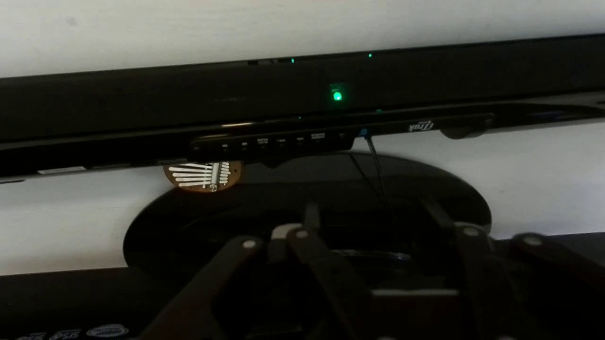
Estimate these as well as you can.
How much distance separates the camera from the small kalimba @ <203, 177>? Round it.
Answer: 0.30 m
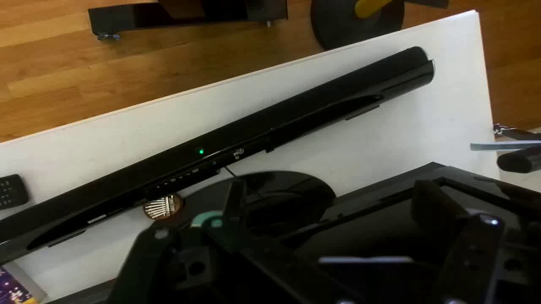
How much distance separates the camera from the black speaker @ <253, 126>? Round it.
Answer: 0.51 m
